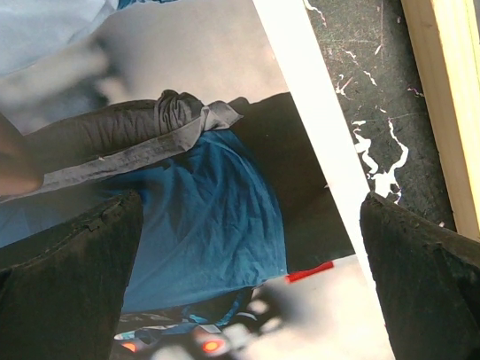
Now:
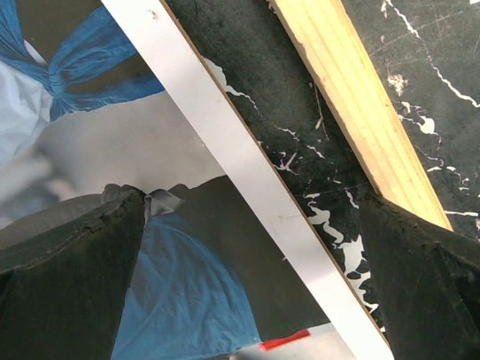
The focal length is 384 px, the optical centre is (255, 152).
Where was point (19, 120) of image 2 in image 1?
[82, 2]
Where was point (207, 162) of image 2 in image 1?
[274, 76]
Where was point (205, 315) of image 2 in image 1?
[238, 244]
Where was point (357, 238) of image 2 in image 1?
[389, 171]
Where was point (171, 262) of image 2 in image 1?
[215, 183]
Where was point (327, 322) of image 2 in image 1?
[352, 253]
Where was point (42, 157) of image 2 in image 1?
[100, 50]
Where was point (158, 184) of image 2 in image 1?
[219, 95]
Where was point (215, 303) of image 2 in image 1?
[251, 231]
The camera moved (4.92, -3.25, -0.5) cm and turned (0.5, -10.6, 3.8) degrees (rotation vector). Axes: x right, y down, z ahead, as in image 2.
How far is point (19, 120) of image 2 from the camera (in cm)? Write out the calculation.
Match in image 1: (82, 2)
Lens distortion: small
With the camera's turn undone = (82, 2) rotated by (-0.5, 10.6, -3.8) degrees = (154, 24)
Disparity in x = 154 - 19 = 135 px
Pixels from centre = 154 - 255 = -101 px
Depth = (focal length * move right - pixels from centre * move ahead) / disparity = (384 * 4.92 - (-101) * (-0.5)) / 135 = (1889.28 - 50.5) / 135 = 1838.78 / 135 = 13.6 cm
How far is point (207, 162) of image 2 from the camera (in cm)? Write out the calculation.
Match in image 1: (274, 76)
Lens distortion: small
With the camera's turn undone = (274, 76) rotated by (-0.5, 10.6, -3.8) degrees = (341, 74)
Disparity in x = 341 - 207 = 134 px
Pixels from centre = 341 - 255 = 86 px
Depth = (focal length * move right - pixels from centre * move ahead) / disparity = (384 * 4.92 - 86 * (-0.5)) / 134 = (1889.28 - (-43)) / 134 = 1932.28 / 134 = 14.4 cm
